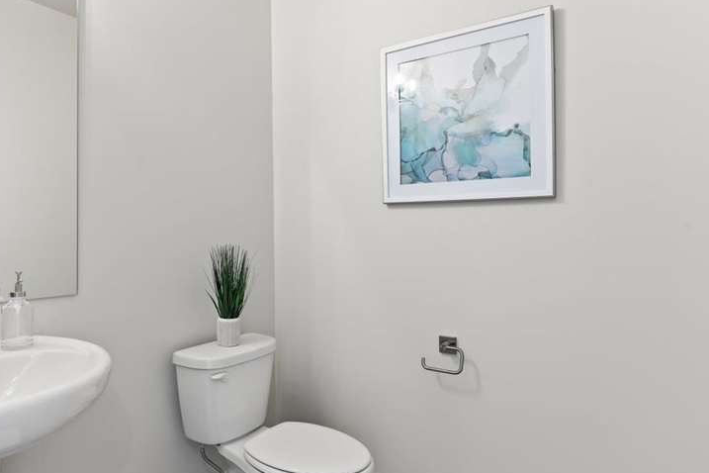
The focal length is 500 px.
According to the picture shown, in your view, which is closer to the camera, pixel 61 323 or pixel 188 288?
pixel 61 323

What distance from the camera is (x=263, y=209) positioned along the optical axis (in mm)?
2222

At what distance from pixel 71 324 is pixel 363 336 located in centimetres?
107

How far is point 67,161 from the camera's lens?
1.45 m

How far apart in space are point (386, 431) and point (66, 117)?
1.60 metres

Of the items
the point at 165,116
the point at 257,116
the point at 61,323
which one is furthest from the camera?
the point at 257,116

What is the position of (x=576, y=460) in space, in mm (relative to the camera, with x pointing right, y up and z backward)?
(704, -716, -1622)

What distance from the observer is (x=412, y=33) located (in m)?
1.90

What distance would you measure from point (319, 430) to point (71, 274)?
983 mm

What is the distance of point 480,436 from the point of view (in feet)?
5.86

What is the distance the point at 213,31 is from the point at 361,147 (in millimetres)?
752

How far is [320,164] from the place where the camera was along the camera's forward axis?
214 centimetres

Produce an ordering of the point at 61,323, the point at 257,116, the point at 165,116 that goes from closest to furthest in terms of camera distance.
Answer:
the point at 61,323, the point at 165,116, the point at 257,116

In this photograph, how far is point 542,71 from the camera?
64.5 inches

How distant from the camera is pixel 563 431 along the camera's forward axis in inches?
64.7

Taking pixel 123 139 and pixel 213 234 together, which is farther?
pixel 213 234

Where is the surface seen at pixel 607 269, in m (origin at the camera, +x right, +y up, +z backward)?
(0.77, -0.10, -1.58)

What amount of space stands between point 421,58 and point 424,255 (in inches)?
28.5

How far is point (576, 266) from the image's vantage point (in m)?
1.62

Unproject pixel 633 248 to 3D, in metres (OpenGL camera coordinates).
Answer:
(0.82, -0.04, -1.54)

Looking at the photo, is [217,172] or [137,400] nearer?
[137,400]

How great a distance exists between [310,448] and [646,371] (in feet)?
3.45

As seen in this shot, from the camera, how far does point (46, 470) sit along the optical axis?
4.51ft
